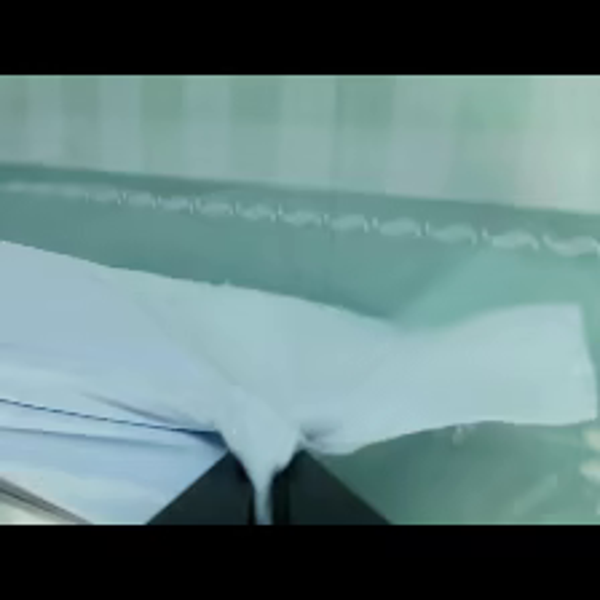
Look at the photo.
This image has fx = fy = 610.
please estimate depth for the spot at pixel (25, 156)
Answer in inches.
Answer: about 19.7 in
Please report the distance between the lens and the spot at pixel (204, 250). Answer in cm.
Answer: about 45.8 cm
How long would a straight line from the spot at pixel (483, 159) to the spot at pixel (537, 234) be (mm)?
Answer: about 54 mm
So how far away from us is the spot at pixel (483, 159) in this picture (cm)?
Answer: about 36.4 cm
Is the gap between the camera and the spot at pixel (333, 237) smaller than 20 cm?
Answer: nope
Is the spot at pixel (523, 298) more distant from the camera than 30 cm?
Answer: yep
